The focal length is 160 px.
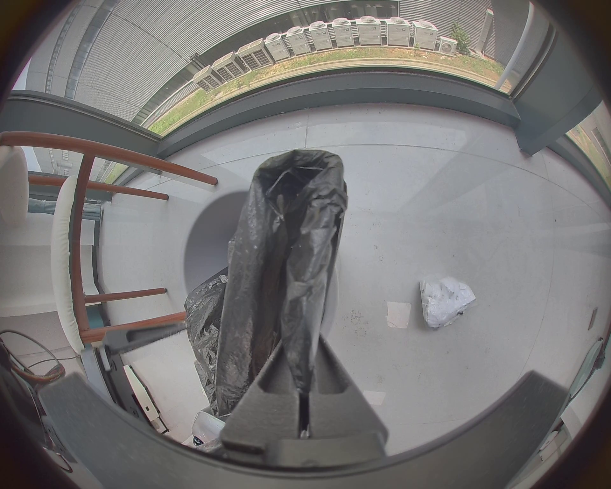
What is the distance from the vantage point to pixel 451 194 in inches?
11.38

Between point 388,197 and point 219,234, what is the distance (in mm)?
347

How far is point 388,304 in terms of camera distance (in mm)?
338

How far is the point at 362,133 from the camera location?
352mm

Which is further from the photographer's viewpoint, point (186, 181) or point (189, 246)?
point (186, 181)

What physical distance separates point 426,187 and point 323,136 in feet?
0.919

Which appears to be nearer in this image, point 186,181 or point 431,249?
point 431,249

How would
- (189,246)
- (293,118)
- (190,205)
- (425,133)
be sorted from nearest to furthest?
(189,246)
(425,133)
(293,118)
(190,205)

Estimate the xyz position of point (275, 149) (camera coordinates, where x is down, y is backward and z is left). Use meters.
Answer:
(-0.272, -0.428, 0.083)

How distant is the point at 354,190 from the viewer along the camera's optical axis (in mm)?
363

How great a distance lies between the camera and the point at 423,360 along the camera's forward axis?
0.303 meters

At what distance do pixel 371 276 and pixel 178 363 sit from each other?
3.384 ft

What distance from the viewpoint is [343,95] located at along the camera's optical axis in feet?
1.084

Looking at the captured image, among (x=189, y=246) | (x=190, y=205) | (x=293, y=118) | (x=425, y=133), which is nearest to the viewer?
(x=189, y=246)

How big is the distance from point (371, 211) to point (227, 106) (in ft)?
1.897

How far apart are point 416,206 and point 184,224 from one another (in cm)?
75.4

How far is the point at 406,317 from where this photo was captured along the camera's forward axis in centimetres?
32.4

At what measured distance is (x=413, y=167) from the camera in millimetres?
317

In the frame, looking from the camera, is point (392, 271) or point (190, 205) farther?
point (190, 205)

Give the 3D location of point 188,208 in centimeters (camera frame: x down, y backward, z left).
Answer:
(-14.1, -55.0, 44.8)

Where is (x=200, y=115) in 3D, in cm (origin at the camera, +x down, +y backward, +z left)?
(-50.8, -47.6, 40.7)

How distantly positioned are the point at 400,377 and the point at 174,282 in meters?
0.864

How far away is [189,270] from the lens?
0.218 m
